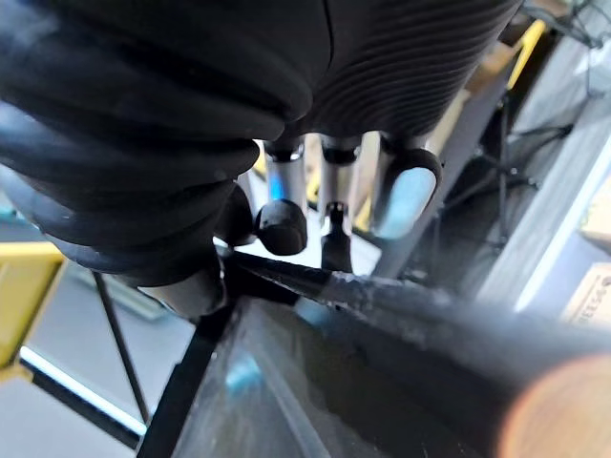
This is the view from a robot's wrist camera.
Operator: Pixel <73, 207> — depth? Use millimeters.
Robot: 51 mm
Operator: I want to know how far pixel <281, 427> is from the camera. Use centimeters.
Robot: 8.5 cm
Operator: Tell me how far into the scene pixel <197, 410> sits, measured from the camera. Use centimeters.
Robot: 10.0 cm
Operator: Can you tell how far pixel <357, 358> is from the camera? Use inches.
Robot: 3.2 in
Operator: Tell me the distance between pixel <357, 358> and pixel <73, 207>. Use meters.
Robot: 0.077 m
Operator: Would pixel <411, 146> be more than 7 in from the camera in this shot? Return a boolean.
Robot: False
